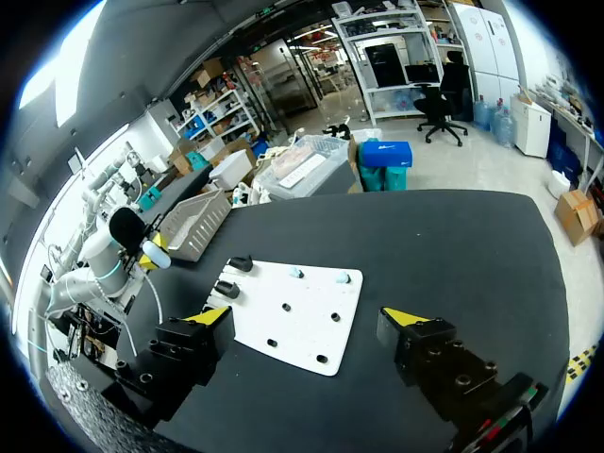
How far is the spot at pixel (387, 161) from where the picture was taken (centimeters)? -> 113.1 cm
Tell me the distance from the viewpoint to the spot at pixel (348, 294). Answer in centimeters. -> 26.9 cm
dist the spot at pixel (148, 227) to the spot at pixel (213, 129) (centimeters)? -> 411.0 cm
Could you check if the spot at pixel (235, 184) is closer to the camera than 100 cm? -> no
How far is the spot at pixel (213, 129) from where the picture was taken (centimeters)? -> 336.7 cm
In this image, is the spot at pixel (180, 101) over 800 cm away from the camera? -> no
